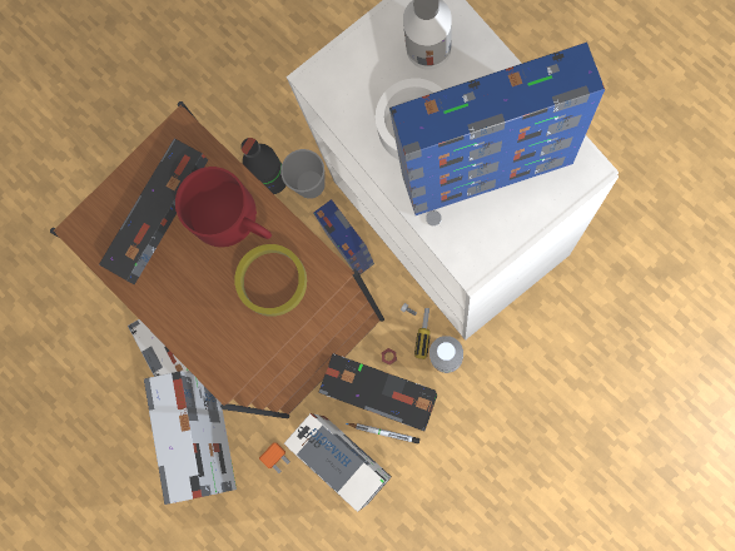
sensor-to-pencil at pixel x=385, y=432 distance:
2.0 metres
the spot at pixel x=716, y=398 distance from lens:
1.9 metres
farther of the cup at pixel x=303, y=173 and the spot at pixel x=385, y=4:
The cup at pixel x=303, y=173
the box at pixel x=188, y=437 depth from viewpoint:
1.7 metres
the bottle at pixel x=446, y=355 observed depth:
1.9 metres
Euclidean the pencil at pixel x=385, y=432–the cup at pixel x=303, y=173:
0.5 metres
